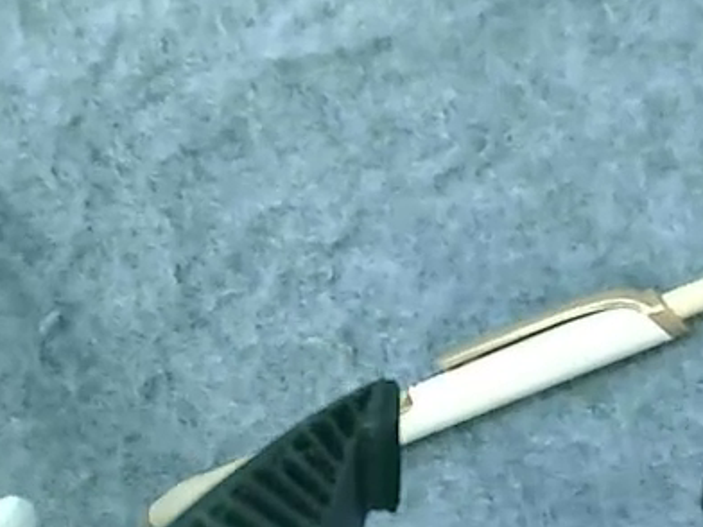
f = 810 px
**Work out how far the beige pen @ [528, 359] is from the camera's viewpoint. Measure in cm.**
15.5 centimetres

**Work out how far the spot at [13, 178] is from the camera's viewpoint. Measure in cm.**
19.4 centimetres

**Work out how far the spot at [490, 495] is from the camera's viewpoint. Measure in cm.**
17.4 centimetres

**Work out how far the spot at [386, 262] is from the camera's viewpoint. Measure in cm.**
16.7 centimetres

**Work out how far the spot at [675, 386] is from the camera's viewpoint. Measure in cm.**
15.3 centimetres

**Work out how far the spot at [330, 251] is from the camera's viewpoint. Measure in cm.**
17.1 centimetres

